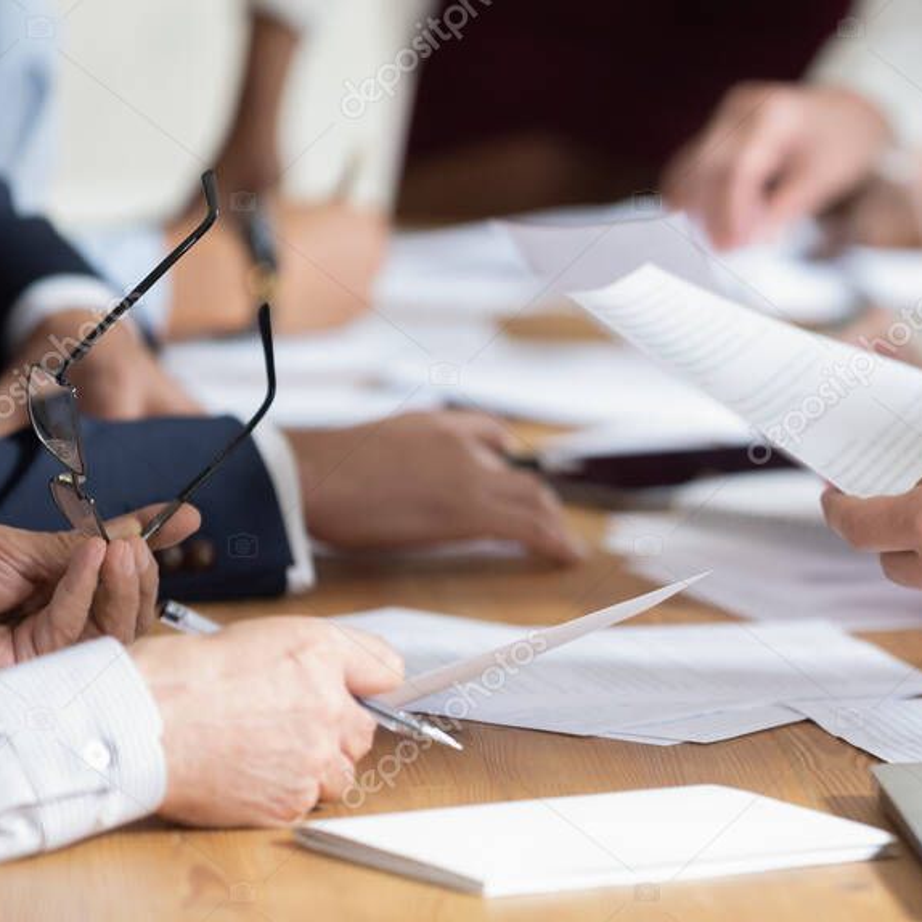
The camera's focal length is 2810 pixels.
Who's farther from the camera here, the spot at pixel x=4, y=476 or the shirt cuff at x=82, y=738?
spot at pixel x=4, y=476
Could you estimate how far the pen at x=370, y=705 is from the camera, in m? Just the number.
1.071
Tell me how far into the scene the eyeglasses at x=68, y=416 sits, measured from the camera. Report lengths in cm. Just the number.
111.7
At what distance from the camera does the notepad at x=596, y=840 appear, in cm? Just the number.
99.8
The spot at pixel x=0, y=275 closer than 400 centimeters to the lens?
yes
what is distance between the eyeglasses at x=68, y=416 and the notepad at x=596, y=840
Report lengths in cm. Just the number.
29.1
